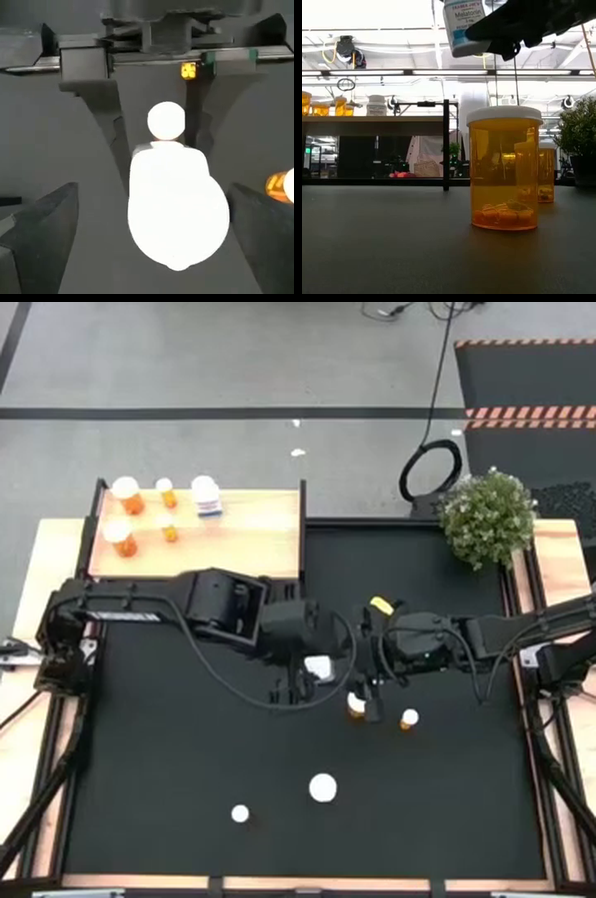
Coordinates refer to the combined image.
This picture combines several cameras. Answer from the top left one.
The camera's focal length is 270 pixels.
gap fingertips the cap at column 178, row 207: 16 millimeters
